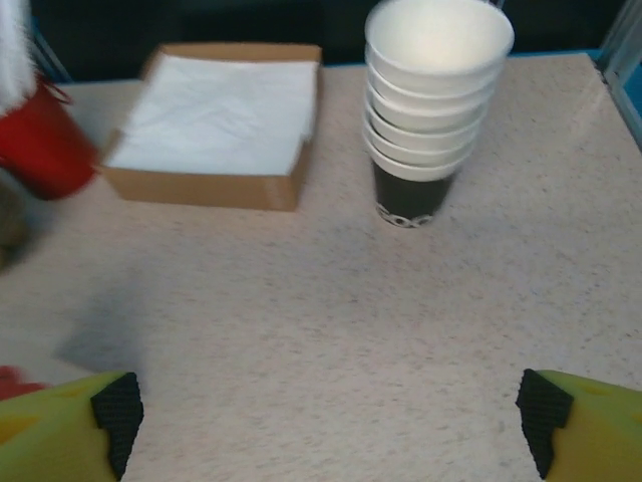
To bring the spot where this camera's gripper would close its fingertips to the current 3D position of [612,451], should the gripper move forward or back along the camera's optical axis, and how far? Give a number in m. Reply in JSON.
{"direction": "back", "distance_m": 0.028}

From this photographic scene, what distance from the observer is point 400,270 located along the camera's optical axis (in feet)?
1.218

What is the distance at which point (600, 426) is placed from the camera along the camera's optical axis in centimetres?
6.7

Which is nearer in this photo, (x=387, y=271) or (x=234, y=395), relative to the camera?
(x=234, y=395)

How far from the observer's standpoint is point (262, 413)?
315 millimetres

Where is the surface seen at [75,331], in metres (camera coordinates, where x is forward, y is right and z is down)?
(0.366, -0.232, 0.082)

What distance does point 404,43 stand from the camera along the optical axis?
0.839 feet

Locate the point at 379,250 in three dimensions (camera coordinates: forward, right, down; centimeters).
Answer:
(38.4, 5.6, 0.5)

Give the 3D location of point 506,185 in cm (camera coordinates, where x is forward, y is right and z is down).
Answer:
(41.2, 19.4, -6.3)

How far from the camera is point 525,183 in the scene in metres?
0.412

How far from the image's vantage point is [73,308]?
0.379 m

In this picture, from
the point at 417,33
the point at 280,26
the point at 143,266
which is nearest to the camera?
the point at 417,33

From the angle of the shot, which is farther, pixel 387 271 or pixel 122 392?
pixel 387 271

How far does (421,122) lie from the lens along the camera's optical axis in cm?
25.8

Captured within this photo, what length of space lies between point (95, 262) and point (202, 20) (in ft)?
1.112

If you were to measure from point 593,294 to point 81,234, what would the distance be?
0.512 m

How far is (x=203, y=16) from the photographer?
0.506 metres

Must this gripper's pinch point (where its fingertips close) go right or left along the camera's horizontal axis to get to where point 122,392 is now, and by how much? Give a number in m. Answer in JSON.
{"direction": "left", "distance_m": 0.046}

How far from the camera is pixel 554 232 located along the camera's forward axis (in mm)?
378

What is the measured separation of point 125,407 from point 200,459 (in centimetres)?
25.5

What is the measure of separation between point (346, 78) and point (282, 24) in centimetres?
10.9

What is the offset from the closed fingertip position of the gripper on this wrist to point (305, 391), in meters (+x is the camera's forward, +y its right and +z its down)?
(0.229, -0.015, 0.085)

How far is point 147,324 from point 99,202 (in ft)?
0.576

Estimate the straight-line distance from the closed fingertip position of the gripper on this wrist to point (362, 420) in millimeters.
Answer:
239

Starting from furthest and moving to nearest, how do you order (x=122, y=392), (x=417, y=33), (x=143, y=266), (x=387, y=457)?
(x=143, y=266) → (x=387, y=457) → (x=417, y=33) → (x=122, y=392)

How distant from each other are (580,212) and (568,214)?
0.041 feet

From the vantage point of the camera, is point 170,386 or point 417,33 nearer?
point 417,33
